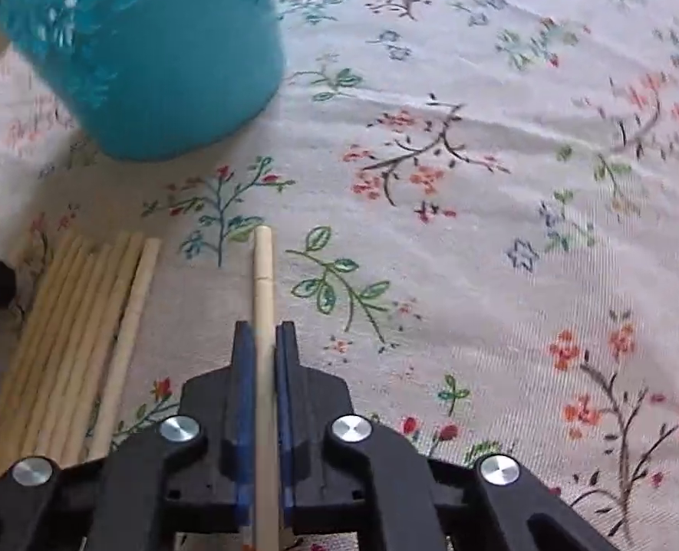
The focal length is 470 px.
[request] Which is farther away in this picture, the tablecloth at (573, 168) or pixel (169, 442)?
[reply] The tablecloth at (573, 168).
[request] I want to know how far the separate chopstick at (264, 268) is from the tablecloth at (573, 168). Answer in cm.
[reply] 10.9 centimeters.
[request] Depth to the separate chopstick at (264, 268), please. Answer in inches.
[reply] 5.6 inches.
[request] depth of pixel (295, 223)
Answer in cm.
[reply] 15.2 centimeters.
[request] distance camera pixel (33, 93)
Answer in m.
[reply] 0.224 meters.
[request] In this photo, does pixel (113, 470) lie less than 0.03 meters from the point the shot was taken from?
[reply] No.
